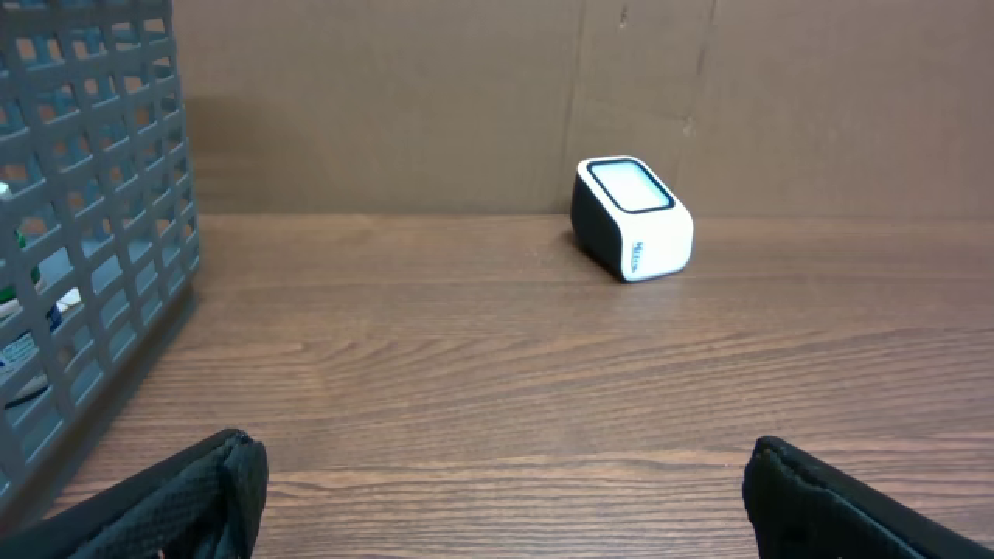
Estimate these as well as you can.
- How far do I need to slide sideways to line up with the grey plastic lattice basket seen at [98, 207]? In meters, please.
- I'd say 0.211 m to the left.
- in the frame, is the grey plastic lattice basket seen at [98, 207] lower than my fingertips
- No.
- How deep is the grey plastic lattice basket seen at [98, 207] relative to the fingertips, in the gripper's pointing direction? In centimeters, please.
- Around 18.2 cm to go.
